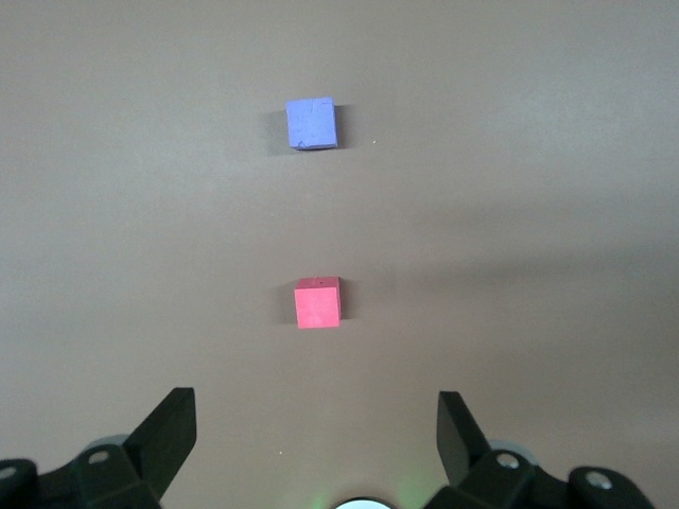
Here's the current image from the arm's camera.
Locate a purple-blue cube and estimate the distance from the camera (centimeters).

[312, 125], 53.6 centimetres

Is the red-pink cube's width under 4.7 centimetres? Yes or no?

No.

